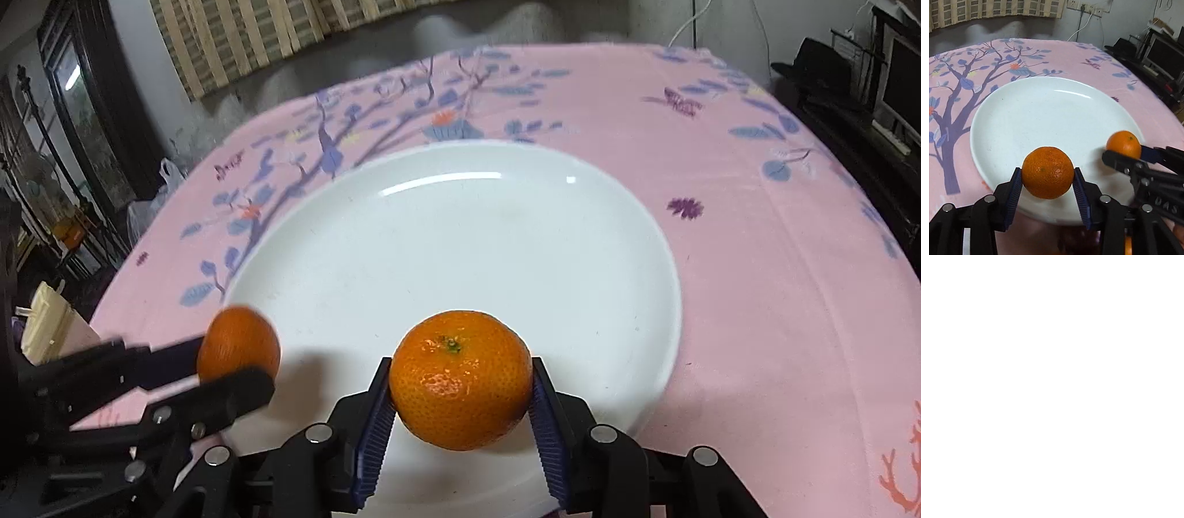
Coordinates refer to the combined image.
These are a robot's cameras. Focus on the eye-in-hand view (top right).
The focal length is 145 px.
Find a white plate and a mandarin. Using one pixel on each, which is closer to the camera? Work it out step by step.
White plate: at (1040, 122), depth: about 22.6 cm
Mandarin: at (1048, 172), depth: about 10.5 cm
Compare the depths: 10.5 < 22.6
Closer: mandarin
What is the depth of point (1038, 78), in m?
0.26
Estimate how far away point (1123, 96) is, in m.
0.32
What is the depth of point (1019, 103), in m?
0.24
